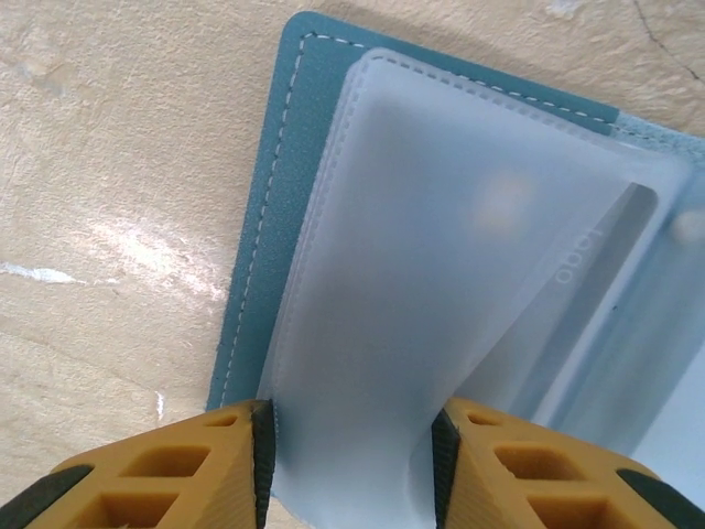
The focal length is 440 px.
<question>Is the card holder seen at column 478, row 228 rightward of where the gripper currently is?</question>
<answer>yep</answer>
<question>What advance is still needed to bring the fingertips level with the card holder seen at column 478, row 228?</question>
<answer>around 0.7cm</answer>
